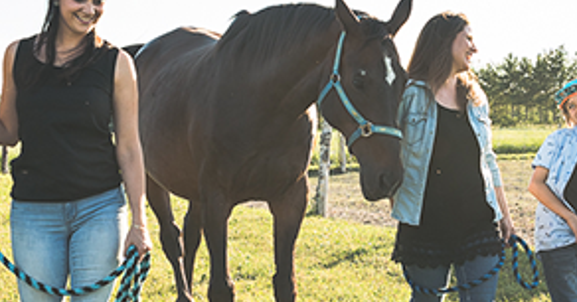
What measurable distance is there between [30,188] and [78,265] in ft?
1.16

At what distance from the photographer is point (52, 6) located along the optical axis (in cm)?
270

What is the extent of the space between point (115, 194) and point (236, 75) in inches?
57.8

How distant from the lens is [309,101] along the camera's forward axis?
3.69 m

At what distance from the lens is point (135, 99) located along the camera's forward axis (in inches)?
108

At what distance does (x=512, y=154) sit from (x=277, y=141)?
27495mm

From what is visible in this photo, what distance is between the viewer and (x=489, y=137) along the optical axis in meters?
3.47

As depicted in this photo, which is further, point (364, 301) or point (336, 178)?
point (336, 178)

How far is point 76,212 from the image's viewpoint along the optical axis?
2.64 meters

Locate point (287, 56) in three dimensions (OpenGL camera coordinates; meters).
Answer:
(0.00, 0.53, -3.68)

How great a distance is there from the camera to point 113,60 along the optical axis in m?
2.74

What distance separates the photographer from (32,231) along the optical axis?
262 cm

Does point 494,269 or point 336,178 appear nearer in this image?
point 494,269

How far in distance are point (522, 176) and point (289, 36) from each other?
16326 mm

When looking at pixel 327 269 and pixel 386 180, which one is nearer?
pixel 386 180

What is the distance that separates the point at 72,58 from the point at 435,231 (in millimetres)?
1959

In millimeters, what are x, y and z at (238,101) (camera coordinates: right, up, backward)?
(-294, 291, -3922)

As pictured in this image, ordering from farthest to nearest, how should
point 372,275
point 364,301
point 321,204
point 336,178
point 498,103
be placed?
point 498,103, point 336,178, point 321,204, point 372,275, point 364,301

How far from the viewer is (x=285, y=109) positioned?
3.78 m

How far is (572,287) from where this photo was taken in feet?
11.7

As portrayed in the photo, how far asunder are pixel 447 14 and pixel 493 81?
165 feet

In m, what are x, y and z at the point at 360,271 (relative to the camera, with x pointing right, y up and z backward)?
(0.80, -1.33, -7.16)

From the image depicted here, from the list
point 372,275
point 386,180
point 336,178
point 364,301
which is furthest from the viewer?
point 336,178
